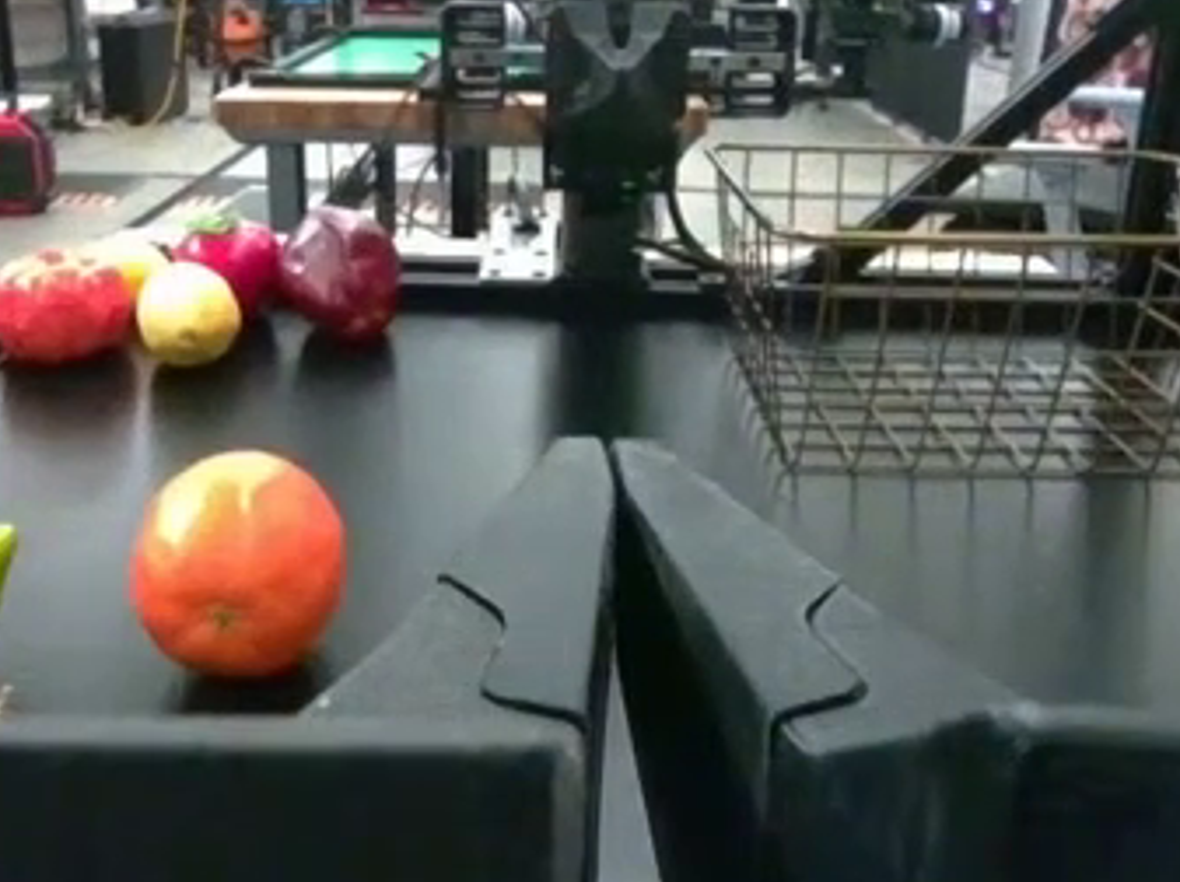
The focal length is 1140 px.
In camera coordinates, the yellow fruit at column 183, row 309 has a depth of 0.65 metres.
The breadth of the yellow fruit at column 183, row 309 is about 0.06 metres.
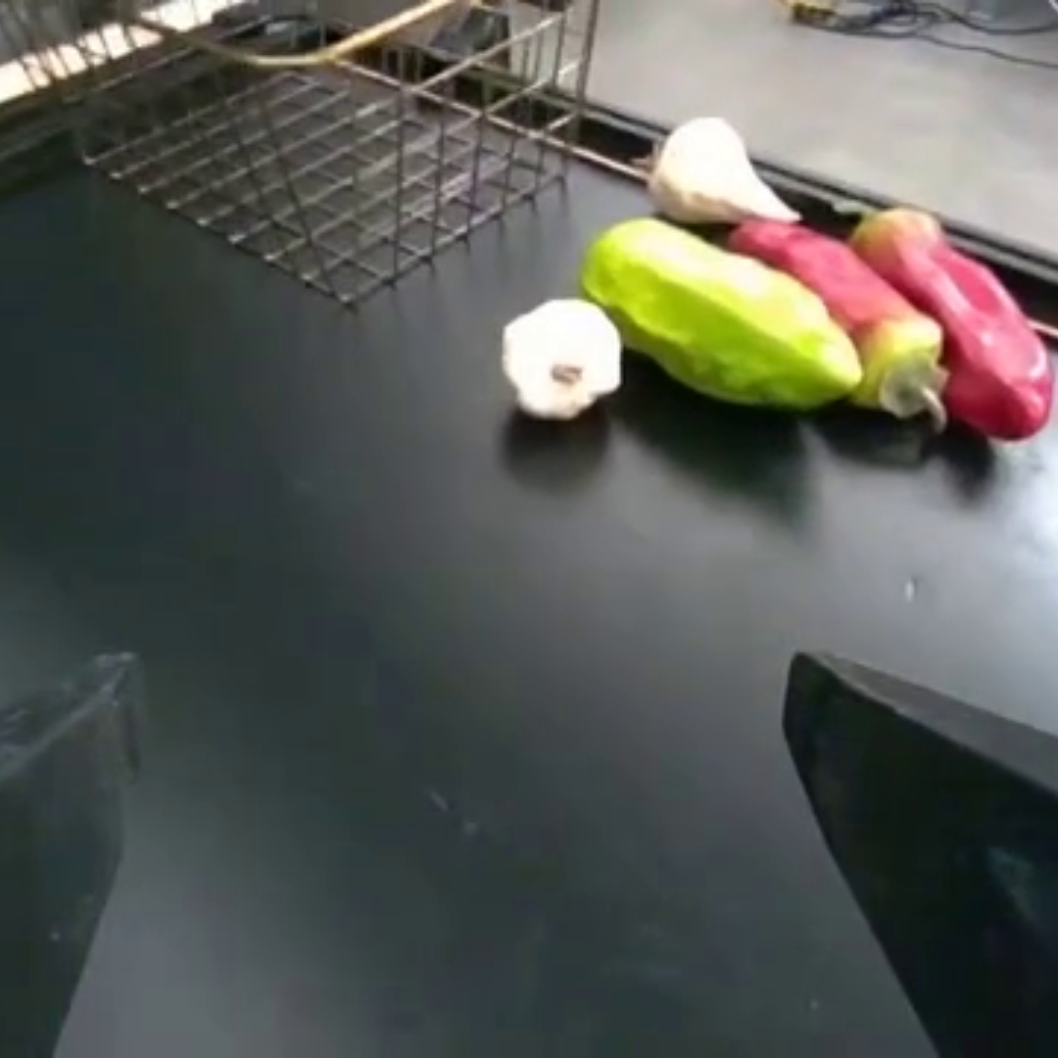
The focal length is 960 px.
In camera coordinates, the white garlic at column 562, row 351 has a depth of 0.35 metres.
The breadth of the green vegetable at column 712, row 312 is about 0.05 metres.
